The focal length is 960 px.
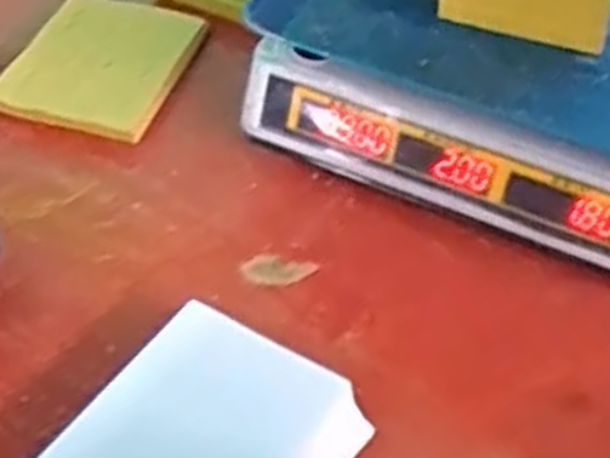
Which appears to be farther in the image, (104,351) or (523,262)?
(523,262)

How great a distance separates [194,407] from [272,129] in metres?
0.235

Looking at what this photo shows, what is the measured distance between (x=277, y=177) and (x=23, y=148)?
0.184 metres

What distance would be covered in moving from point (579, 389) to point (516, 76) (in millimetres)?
204

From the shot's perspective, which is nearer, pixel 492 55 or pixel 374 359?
pixel 374 359

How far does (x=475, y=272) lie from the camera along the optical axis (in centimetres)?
63.6

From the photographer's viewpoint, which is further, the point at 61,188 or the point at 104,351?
the point at 61,188

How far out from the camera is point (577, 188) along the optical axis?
23.85 inches

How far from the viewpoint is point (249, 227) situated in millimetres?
654

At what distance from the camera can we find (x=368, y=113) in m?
0.646

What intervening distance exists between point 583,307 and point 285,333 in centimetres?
19.5

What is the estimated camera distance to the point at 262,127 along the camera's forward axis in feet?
2.233

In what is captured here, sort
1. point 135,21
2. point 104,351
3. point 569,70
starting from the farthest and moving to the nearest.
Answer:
point 135,21
point 569,70
point 104,351

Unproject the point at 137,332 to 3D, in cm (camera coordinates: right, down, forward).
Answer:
(-10.2, 6.3, 59.5)

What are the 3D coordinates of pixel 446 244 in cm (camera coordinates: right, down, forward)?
(9.5, 1.0, 64.9)

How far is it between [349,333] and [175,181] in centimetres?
17.6

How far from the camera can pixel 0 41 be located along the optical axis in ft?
2.576

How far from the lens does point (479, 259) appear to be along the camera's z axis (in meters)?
0.642

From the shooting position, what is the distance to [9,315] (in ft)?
1.960

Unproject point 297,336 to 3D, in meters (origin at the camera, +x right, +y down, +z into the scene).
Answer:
(-0.004, 0.066, 0.599)

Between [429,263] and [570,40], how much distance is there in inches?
7.20

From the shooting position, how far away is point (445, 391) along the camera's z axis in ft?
1.908

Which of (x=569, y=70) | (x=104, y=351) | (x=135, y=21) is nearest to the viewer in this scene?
(x=104, y=351)
